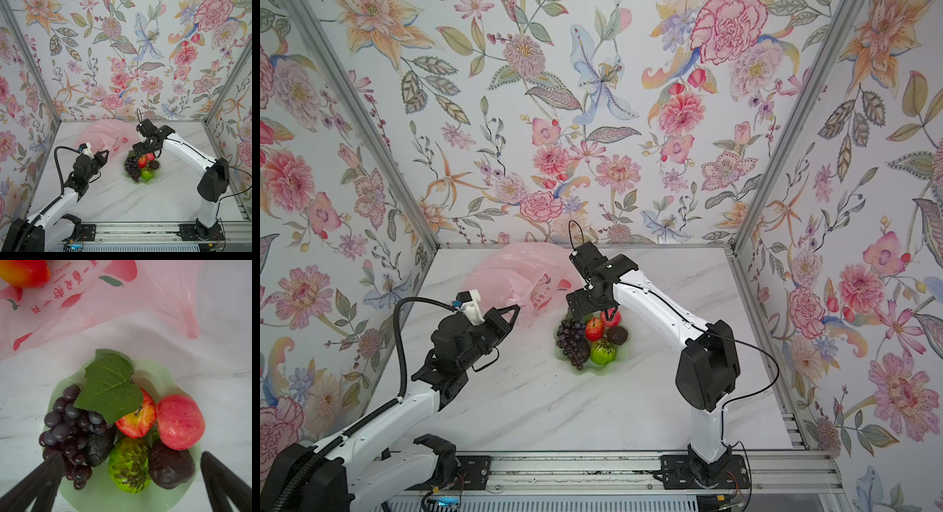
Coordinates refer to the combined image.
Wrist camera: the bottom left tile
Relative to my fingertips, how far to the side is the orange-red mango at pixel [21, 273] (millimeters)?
162 millimeters to the left
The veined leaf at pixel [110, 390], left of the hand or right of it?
left
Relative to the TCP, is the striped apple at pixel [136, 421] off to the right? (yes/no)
yes
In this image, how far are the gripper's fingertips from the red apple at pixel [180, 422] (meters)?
0.077 meters
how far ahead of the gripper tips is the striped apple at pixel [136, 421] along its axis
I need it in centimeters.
8.3 centimeters
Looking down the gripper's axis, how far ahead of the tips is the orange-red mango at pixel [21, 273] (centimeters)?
19.9 centimeters
